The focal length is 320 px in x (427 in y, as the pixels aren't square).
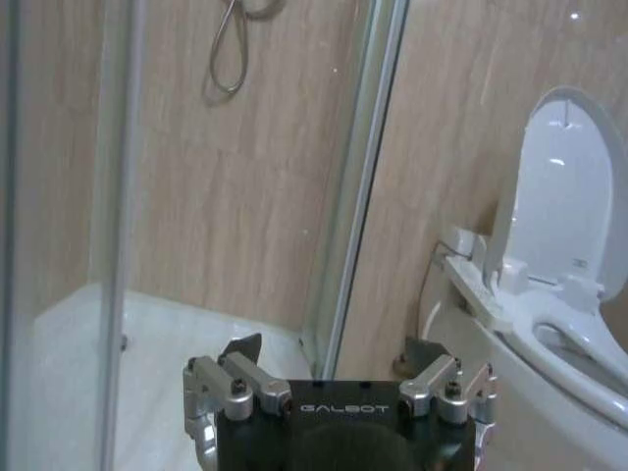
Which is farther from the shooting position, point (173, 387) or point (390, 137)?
point (390, 137)

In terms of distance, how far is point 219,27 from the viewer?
41.80 inches

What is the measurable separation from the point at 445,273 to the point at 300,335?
1.743ft

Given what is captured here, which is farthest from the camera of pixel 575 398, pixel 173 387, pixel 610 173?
pixel 610 173

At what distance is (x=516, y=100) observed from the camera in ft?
4.001

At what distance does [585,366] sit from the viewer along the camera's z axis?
918 mm

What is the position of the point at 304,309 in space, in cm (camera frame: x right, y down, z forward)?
(-5.3, 20.3, 120.9)

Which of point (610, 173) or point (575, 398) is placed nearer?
point (575, 398)

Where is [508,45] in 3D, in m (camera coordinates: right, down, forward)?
(0.706, -0.535, 1.186)

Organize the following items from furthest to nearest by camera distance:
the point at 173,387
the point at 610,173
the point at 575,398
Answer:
the point at 610,173
the point at 173,387
the point at 575,398

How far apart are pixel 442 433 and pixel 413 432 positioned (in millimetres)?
12

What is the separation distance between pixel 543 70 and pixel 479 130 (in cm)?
29.4

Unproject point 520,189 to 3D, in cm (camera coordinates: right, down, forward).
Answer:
(59.8, -10.6, 94.7)

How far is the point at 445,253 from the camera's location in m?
1.134

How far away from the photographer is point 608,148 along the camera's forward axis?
3.316 ft

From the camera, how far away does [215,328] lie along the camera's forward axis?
1.167 meters

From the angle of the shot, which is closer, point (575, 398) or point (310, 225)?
point (575, 398)

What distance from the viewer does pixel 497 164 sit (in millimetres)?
1244

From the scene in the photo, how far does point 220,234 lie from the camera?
115.8 centimetres

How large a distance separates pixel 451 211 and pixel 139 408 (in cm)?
114.3

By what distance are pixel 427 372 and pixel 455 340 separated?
901 mm

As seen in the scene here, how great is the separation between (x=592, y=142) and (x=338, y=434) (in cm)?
126.6

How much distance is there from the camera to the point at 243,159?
1.132 m
